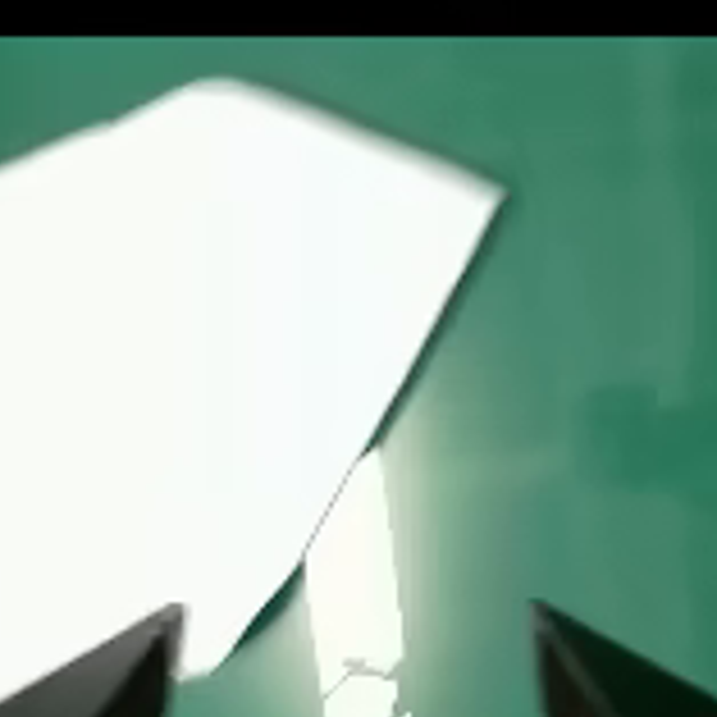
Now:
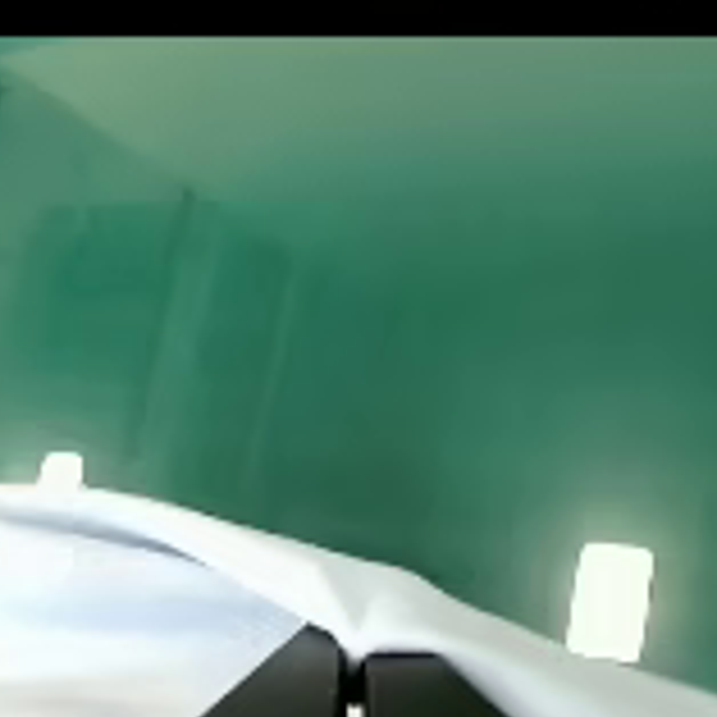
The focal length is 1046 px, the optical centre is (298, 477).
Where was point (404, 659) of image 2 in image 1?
on the gripper
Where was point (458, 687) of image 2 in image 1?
on the gripper
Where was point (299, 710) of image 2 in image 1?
on the gripper
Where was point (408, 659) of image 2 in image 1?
on the gripper
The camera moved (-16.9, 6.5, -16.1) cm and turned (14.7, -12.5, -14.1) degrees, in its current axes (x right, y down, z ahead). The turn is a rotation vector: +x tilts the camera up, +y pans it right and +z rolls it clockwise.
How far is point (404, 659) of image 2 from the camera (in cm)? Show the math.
Same point in image 1: it moves with the camera, so can't triangulate
Estimated depth: about 14.4 cm
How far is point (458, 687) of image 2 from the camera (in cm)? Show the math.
Same point in image 1: it moves with the camera, so can't triangulate
Estimated depth: about 13.5 cm
